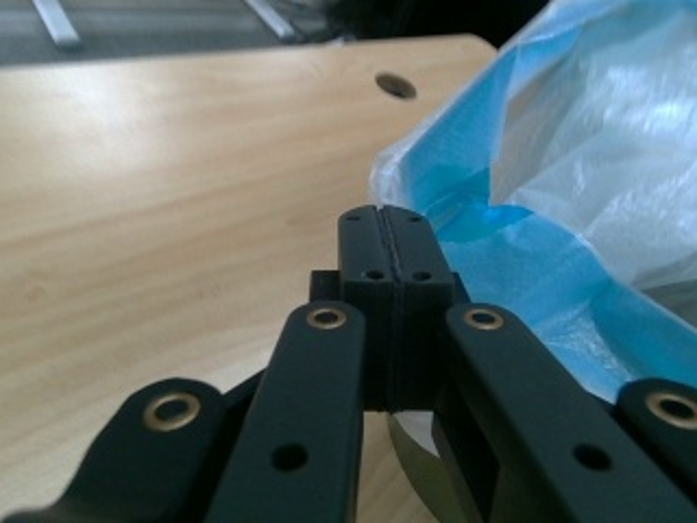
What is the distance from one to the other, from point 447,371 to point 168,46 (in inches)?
68.02

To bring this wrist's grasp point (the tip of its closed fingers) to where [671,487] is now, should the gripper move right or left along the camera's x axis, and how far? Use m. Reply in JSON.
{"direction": "right", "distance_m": 0.027}

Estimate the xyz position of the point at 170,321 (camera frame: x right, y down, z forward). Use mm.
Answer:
(-98, 33, 260)

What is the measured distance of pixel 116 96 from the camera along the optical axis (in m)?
0.364

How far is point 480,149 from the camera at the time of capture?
0.537ft

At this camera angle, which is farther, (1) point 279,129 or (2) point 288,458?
(1) point 279,129

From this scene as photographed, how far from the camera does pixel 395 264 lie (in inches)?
3.72

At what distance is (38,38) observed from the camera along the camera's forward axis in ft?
4.498

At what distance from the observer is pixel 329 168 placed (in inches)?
15.24

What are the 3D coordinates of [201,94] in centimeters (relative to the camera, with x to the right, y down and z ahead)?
(-12.4, -14.1, 39.8)

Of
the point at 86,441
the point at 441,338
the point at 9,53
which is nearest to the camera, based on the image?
the point at 441,338

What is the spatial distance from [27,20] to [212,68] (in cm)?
139.5

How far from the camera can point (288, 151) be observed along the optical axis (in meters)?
0.385

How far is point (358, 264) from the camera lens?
0.093m

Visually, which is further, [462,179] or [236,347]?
[236,347]

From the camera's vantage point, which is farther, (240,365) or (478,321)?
(240,365)

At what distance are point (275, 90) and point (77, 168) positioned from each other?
0.195 m

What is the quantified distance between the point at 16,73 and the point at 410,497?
1.288 feet

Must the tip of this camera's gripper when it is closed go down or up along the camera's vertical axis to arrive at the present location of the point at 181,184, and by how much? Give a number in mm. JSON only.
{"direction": "up", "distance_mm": 49}

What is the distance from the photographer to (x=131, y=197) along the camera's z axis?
30.7 cm

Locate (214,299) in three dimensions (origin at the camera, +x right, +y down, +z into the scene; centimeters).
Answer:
(-7.9, 2.2, 27.8)

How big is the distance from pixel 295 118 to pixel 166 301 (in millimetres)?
219

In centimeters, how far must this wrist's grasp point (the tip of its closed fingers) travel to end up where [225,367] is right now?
17.3

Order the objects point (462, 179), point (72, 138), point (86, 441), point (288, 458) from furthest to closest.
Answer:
point (72, 138) → point (86, 441) → point (462, 179) → point (288, 458)

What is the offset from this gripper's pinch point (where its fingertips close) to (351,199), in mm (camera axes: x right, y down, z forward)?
(-3, -44, 264)

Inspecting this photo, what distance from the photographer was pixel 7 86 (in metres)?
0.335
